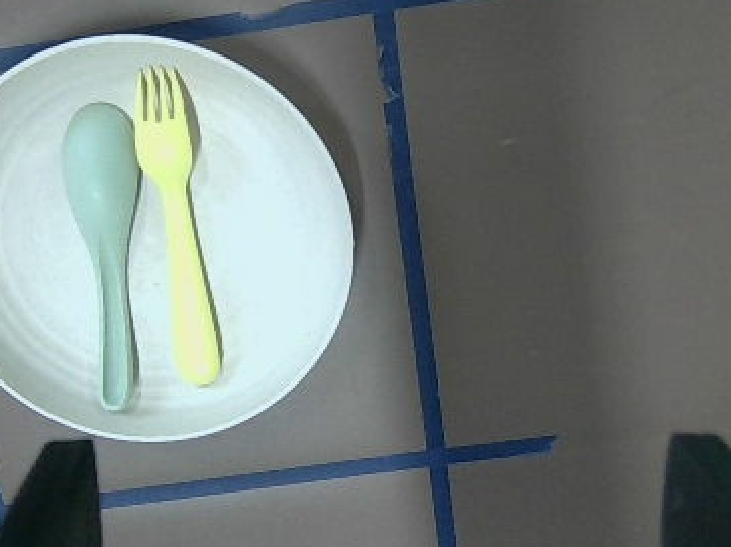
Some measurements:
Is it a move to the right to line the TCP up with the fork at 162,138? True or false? false
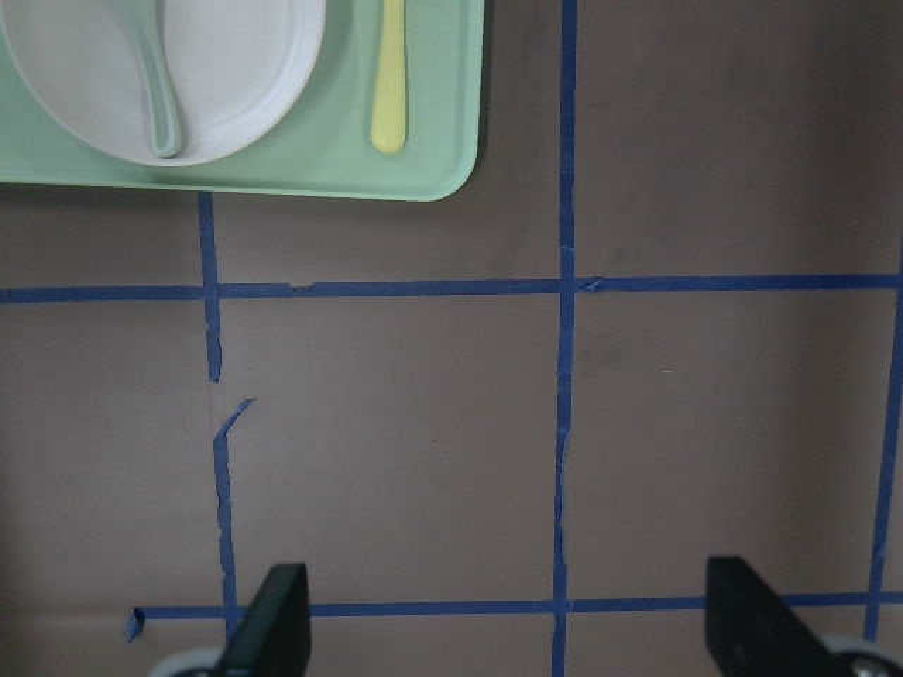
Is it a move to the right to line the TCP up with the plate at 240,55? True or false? false
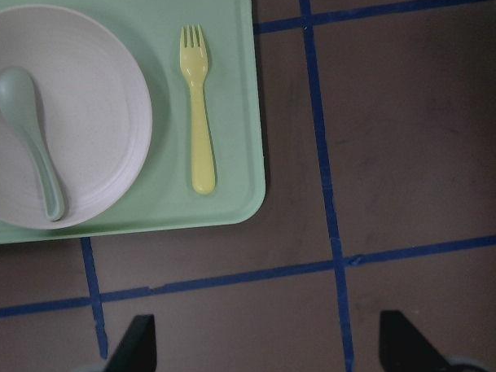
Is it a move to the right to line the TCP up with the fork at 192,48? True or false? false
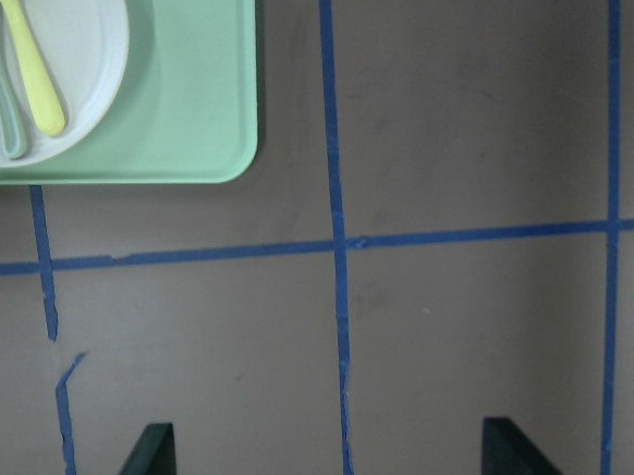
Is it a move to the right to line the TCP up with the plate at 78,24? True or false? false
